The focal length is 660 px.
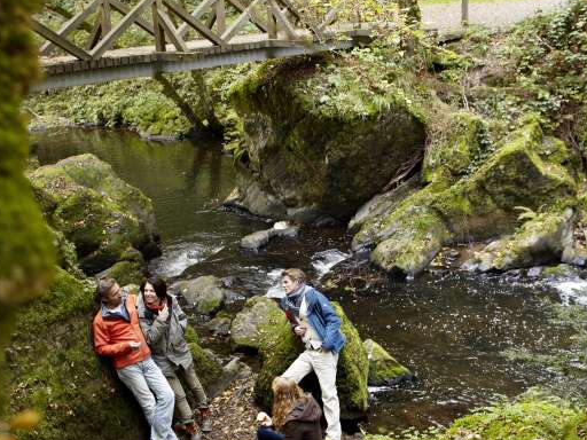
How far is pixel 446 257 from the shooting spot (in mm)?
12638

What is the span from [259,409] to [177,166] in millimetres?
16280

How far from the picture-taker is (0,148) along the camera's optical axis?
1.64 m

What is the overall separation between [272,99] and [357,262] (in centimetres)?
489

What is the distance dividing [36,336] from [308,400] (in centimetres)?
283

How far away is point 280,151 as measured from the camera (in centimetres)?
1612

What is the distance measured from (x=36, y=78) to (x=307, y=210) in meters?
14.0

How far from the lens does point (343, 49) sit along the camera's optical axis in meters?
15.6

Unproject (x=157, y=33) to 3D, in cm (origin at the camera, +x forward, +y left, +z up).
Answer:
(1134, 229, 317)

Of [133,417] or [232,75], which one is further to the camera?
[232,75]

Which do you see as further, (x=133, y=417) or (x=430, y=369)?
(x=430, y=369)

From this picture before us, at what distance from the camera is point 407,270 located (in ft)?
39.9

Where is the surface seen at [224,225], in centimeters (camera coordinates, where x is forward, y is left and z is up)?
(1638, 168, -12)

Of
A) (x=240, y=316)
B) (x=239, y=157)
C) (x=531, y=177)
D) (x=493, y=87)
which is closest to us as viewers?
(x=240, y=316)

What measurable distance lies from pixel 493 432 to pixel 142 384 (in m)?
3.61

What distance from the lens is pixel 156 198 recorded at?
1899cm

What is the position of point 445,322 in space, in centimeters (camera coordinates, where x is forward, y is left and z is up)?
(1026, -242, -163)

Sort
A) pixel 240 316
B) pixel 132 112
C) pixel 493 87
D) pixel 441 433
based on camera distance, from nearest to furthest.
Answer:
pixel 441 433, pixel 240 316, pixel 493 87, pixel 132 112

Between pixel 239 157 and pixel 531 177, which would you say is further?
pixel 239 157

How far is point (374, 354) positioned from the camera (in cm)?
867

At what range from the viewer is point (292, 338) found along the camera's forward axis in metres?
7.78

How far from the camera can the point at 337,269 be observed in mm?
12717

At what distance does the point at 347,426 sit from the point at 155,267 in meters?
7.09
